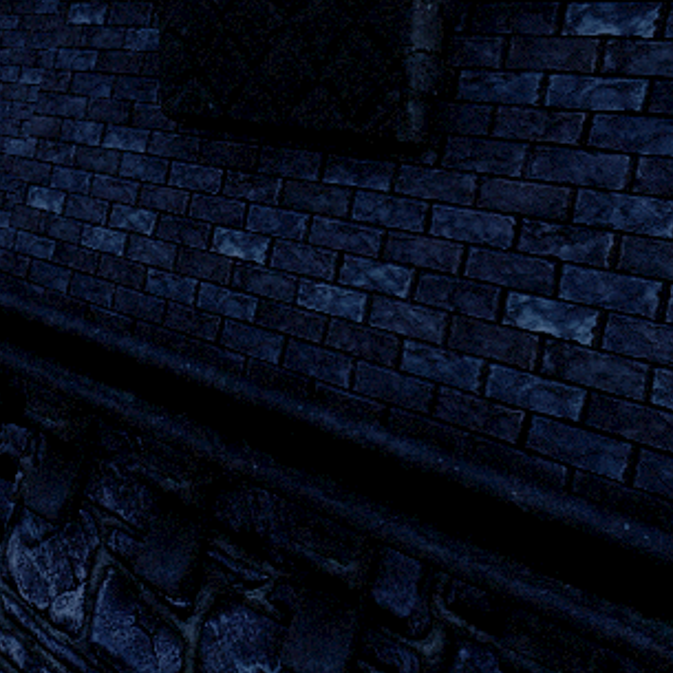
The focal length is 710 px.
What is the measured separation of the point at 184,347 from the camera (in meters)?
3.70

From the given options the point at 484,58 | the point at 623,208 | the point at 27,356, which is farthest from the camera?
the point at 27,356

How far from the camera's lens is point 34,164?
423 cm

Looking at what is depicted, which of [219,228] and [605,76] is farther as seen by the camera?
[219,228]

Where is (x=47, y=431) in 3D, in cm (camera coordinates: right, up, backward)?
(-180, -57, -435)

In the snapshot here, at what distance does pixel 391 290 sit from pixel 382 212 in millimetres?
351

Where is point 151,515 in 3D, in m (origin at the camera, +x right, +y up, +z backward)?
(-1.15, -1.05, -4.43)

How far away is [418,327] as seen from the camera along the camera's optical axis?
10.3 ft

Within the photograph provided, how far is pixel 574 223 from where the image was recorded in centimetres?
285

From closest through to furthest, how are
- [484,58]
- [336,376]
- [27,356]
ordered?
[484,58] < [336,376] < [27,356]

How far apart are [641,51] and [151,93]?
2496 mm

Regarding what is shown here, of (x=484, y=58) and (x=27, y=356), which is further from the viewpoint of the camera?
(x=27, y=356)

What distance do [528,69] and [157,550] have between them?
3.22 meters

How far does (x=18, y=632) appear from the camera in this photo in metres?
4.94

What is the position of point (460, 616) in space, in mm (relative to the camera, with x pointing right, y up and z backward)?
(538, -1246, -3615)

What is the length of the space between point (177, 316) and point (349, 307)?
3.29 ft

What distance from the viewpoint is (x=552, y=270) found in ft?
9.48

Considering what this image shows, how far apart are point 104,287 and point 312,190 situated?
56.0 inches

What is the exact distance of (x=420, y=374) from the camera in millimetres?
3139

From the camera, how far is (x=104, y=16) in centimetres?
397

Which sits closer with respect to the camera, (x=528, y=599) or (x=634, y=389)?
(x=634, y=389)

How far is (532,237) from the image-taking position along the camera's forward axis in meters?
2.92

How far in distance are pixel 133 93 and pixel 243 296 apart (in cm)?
144
